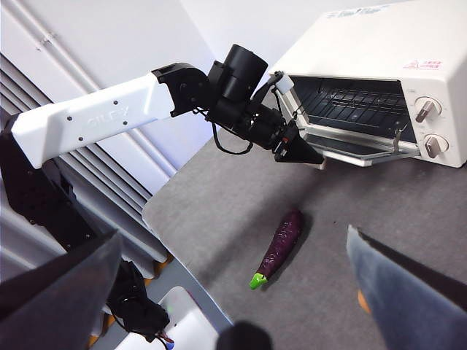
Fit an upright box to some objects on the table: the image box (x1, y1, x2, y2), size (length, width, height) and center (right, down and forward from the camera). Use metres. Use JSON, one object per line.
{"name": "purple eggplant", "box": [250, 209, 304, 289], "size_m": [0.160, 0.032, 0.037], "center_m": [0.087, 0.142, 0.599]}

